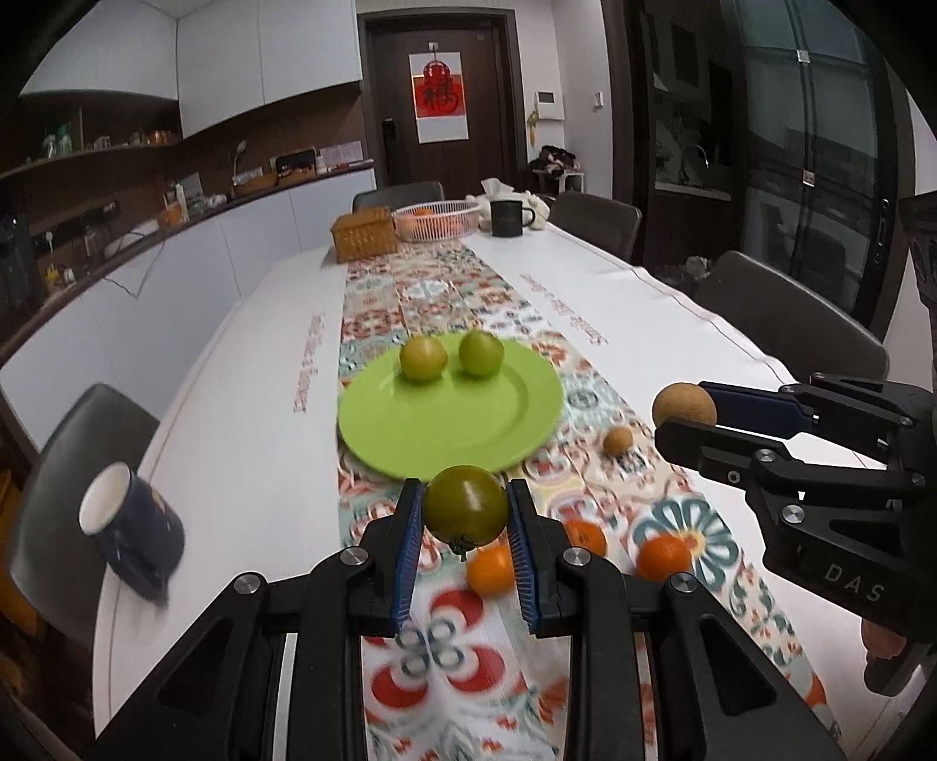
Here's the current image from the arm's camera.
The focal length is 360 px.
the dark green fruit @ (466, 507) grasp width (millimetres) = 28
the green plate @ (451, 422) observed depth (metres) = 0.342
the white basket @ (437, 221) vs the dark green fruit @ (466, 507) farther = white basket
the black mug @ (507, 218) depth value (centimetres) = 84.4
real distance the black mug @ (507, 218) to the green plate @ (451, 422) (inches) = 27.9
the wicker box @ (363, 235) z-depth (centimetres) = 80.4
